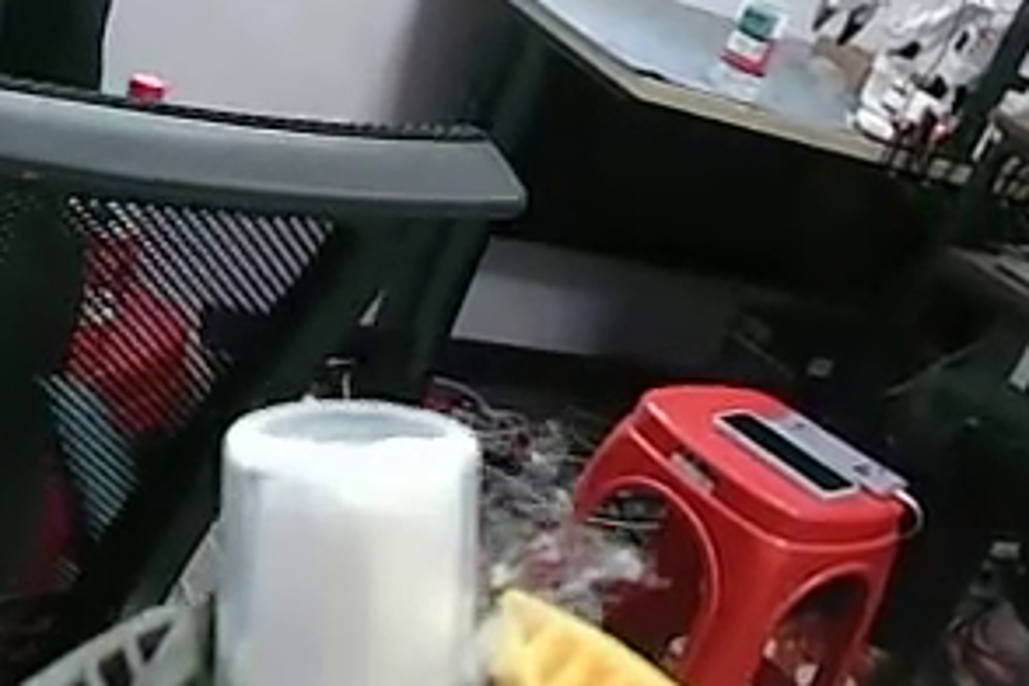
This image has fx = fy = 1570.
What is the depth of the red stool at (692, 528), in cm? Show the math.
Real span ≈ 36.3 cm
Edges: (588, 459), (865, 644)
Span in pixels = √((865 - 588)² + (644 - 459)²) = 333 px
Depth = focal length · real span / span in pixels = 1570 · 36.3 / 333 = 171.1 cm
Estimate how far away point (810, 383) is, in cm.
224.8
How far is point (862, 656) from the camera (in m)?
1.91
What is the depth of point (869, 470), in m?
1.71
